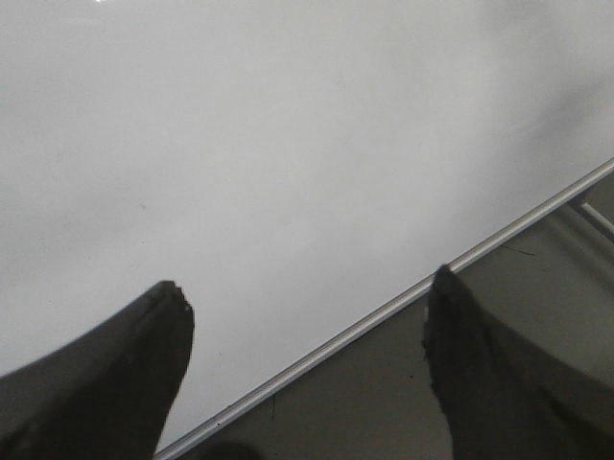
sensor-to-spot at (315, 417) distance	109.8 centimetres.
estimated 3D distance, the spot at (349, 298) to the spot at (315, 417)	73.7 centimetres.
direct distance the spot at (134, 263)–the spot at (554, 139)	44.3 centimetres.
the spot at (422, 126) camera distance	43.9 centimetres.
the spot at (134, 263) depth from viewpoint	37.4 centimetres.
